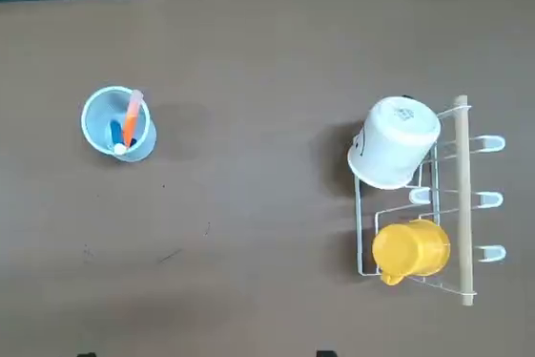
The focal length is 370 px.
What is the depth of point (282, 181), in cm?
59.2
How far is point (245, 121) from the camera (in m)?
0.58
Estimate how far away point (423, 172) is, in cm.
60.2
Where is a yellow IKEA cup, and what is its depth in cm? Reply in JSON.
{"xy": [415, 246], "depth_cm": 43.8}
